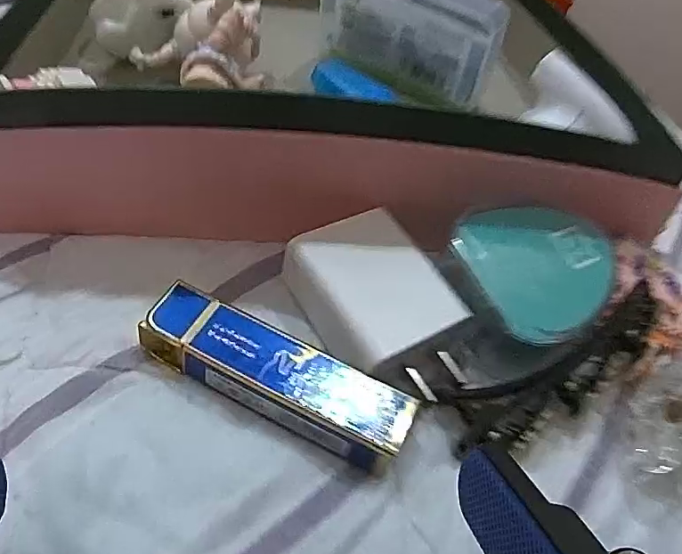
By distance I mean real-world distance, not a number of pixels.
Operator: Between the point at (228, 47) and the point at (495, 380), how far is it?
Robot: 0.165 metres.
Operator: Between the point at (430, 394) and the point at (180, 546), how far is it?
Robot: 0.082 metres.
Operator: Between the point at (499, 423) and the point at (108, 72), how far is it?
Robot: 0.235 metres.
Operator: Guess how far the point at (430, 394) is from the lens.
Robot: 0.159 metres.
Operator: The point at (499, 423) and the point at (228, 47): which is further from the camera?
Robot: The point at (228, 47).
Operator: The point at (495, 380): more than 0.074 metres from the lens or not? (Y/N)
Robot: Y.
